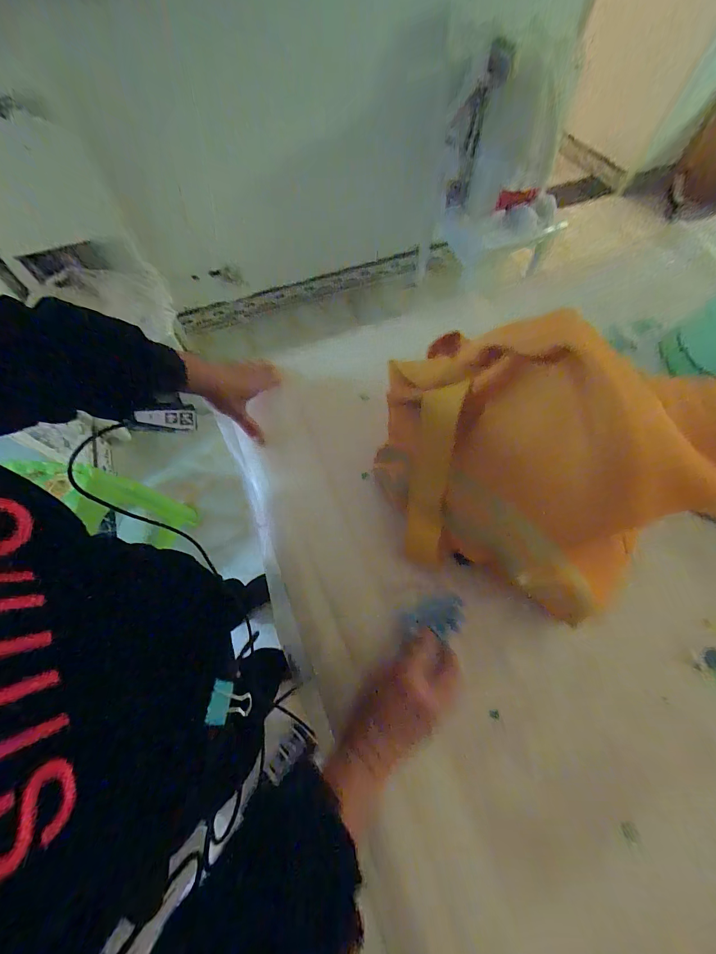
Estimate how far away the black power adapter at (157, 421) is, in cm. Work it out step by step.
Edges: (127, 420), (197, 420)
Actual span: about 7.9 cm
Apparent span = 197 - 127 = 70 px
Focal length: about 330 px
Distance from the camera = focal length * actual span / apparent span = 330 * 7.9 / 70 = 37.2 cm
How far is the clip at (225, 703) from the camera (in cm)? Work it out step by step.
Edges: (219, 679), (219, 727)
Actual span: about 4.4 cm
Apparent span = 727 - 679 = 48 px
Distance from the camera = focal length * actual span / apparent span = 330 * 4.4 / 48 = 30.3 cm
